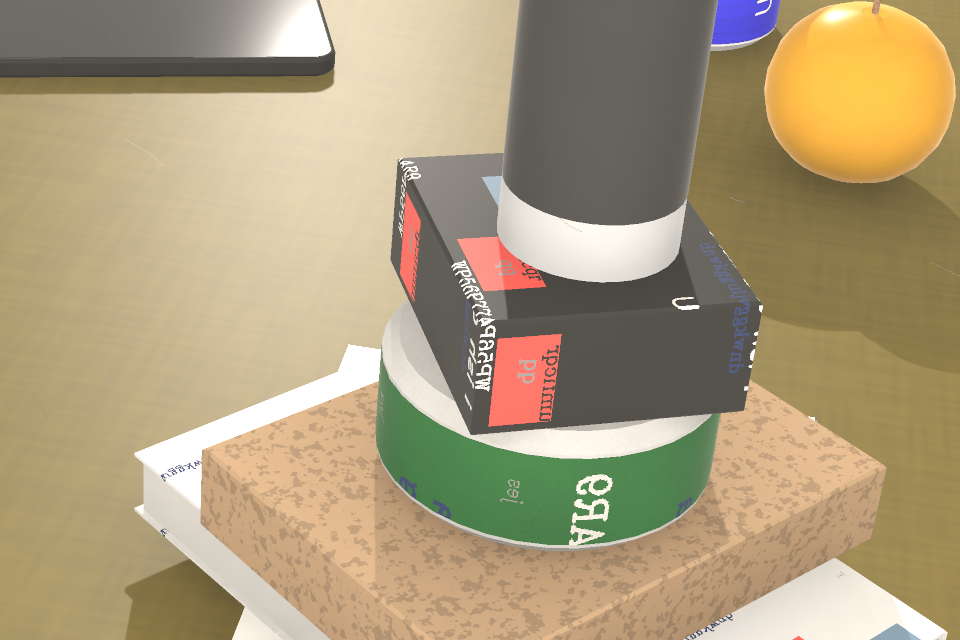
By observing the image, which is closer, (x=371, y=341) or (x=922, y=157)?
(x=371, y=341)

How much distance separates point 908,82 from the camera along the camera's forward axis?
76.2 cm

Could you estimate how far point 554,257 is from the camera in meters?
0.486

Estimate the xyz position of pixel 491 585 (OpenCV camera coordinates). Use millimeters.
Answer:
(3, 62, 495)

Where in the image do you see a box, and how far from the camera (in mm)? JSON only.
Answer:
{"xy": [559, 327], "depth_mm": 475}

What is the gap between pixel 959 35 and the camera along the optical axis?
0.932 meters

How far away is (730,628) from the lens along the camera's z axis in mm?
528

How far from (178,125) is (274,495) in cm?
30.8

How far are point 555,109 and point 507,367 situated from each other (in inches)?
2.30

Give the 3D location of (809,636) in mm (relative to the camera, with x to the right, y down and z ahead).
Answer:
(82, 78, 528)

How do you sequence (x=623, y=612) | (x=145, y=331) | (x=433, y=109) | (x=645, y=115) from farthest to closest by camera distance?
(x=433, y=109) > (x=145, y=331) > (x=623, y=612) > (x=645, y=115)

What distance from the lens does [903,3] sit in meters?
0.957

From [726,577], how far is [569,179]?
0.371 ft

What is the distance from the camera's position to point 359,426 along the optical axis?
21.48 inches

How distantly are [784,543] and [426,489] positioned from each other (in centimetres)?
9.4

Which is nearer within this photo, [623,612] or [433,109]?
[623,612]

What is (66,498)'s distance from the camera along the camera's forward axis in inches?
23.53

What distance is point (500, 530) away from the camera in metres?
0.502
